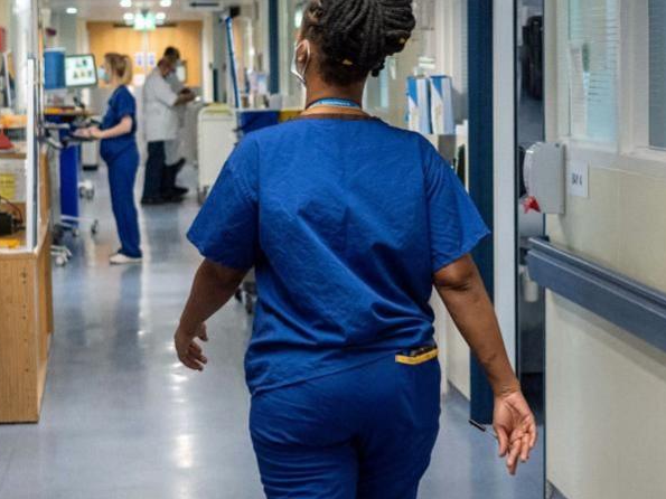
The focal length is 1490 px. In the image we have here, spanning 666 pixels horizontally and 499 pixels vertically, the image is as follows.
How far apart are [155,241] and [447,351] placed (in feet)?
21.1

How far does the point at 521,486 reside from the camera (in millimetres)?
5060

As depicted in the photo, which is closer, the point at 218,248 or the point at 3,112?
the point at 218,248

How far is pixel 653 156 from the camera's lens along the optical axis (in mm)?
3724

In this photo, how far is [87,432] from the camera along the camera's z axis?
19.5 feet

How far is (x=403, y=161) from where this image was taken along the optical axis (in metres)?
2.61

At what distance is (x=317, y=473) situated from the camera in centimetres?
259

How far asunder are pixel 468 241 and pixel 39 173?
5004 millimetres

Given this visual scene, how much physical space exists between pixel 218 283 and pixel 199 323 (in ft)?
0.50

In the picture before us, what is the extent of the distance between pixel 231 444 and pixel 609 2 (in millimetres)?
2426

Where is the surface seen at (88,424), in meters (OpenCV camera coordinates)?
(-1.00, 0.72, 6.10)

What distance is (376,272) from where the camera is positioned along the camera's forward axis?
101 inches

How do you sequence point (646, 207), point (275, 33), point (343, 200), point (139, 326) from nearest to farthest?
point (343, 200), point (646, 207), point (139, 326), point (275, 33)

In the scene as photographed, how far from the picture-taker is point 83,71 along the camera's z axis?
1506 centimetres

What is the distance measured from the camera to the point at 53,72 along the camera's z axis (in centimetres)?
1483

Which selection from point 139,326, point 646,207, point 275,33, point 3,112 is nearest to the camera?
point 646,207

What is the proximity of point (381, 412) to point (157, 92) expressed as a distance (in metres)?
13.3

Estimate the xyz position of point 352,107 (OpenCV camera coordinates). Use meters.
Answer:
(0.03, -0.25, 2.64)

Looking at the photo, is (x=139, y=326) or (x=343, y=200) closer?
(x=343, y=200)

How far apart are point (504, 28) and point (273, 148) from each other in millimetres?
3332

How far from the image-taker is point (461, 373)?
21.1 ft

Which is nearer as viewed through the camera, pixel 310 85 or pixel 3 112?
pixel 310 85

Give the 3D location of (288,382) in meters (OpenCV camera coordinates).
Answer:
(-0.08, 0.23, 2.56)
